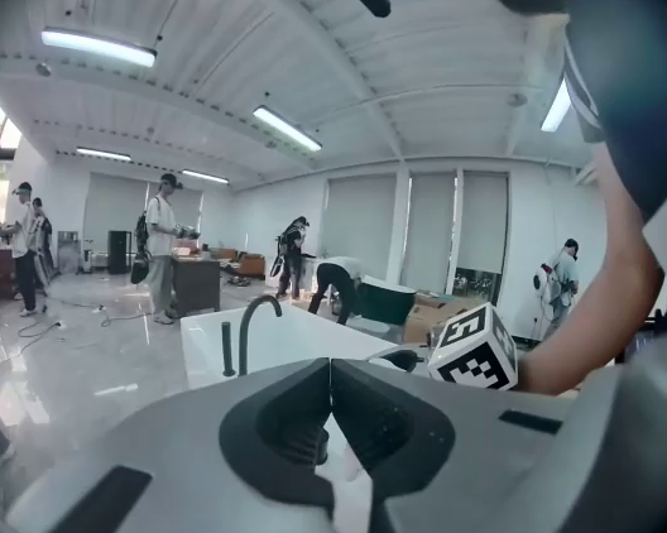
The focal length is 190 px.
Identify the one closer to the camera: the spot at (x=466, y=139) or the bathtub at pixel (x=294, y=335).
bathtub at pixel (x=294, y=335)
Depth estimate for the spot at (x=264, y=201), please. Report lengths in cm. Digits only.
522.3
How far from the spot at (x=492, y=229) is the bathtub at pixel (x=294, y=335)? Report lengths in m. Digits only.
3.318
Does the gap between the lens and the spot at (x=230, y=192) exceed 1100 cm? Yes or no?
no
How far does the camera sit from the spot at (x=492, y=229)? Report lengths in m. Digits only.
2.577
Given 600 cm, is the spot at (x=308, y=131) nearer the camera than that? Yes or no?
yes
